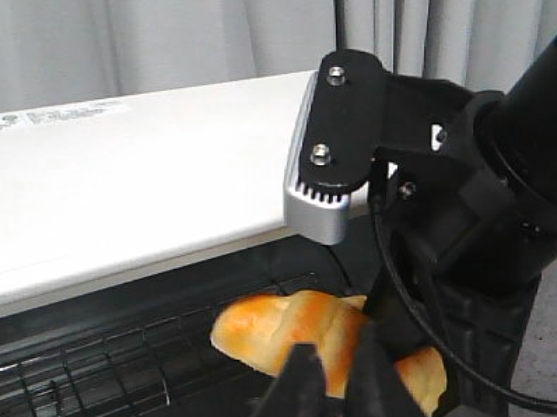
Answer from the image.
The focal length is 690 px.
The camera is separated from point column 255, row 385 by 47.2 centimetres.
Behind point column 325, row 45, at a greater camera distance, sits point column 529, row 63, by 13.4 centimetres.
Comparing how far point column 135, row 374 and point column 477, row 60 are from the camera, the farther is point column 477, row 60.
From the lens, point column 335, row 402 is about 10.5 centimetres away.
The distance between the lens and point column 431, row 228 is 24.3 centimetres.
